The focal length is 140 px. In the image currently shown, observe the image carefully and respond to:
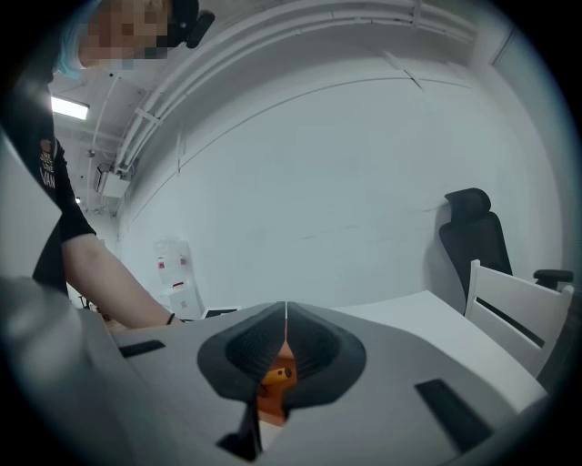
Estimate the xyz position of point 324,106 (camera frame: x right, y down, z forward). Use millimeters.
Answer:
(235, -876, 745)

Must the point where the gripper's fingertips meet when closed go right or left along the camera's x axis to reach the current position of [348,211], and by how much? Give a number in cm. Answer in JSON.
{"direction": "right", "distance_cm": 32.7}

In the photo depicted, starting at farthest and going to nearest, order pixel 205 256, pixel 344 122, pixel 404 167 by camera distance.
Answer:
pixel 205 256 → pixel 344 122 → pixel 404 167

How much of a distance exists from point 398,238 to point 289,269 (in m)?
0.65

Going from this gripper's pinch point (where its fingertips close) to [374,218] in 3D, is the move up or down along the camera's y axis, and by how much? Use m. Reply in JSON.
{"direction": "up", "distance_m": 0.127}

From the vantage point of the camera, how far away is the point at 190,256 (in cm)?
113.7

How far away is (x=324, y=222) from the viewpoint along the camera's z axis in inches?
29.85

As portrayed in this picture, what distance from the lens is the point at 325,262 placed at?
75.4 cm

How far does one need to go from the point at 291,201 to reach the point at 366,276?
611mm

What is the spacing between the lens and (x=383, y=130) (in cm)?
63.4

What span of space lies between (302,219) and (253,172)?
493 mm

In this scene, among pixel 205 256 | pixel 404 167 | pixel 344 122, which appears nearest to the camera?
pixel 404 167

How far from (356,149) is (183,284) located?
1.73 m

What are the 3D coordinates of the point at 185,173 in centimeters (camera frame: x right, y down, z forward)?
(-112.6, -63.4, 119.1)

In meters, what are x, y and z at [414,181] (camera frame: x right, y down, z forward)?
(0.697, -0.288, 0.592)

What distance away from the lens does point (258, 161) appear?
0.89 metres

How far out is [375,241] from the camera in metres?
0.67

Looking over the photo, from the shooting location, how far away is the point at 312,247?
0.78 metres

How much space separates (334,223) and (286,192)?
341 mm

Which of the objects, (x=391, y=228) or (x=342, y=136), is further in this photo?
(x=342, y=136)

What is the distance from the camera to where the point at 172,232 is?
1255mm

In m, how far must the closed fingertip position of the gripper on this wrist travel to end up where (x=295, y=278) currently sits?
0.74

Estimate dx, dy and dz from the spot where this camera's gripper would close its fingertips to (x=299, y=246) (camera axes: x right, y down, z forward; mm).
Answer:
(61, 27, 695)

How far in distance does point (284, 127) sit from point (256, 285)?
3.678 feet

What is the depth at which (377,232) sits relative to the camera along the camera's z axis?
0.67 meters

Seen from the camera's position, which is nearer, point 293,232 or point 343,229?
point 343,229
